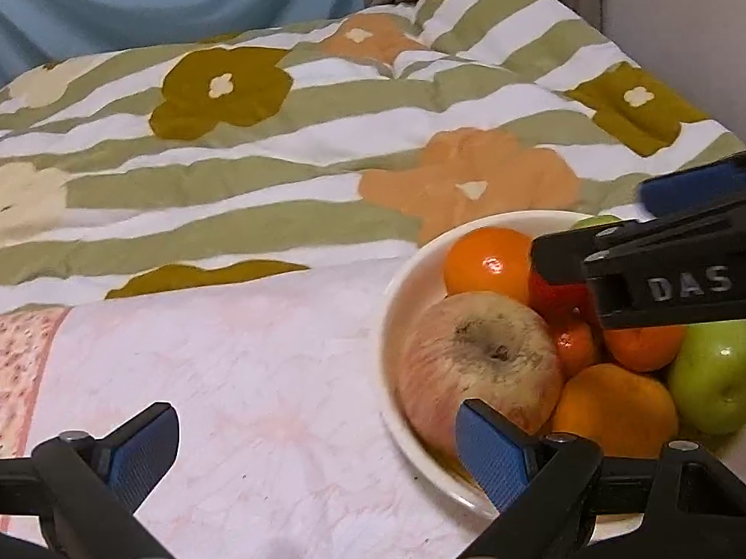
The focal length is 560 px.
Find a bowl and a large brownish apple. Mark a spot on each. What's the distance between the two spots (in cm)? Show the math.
Bowl: pixel (416, 286), depth ≈ 29.9 cm
Large brownish apple: pixel (478, 344), depth ≈ 21.5 cm
Offset in the image plane ≈ 2.5 cm
Depth offset = 29.9 − 21.5 = 8.4 cm
Distance = √(offset in the image plane² + depth offset²) = √(2.5² + 8.4²) = 8.8 cm
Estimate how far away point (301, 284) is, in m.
0.357
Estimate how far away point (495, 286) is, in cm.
26.2
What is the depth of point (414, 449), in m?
0.223
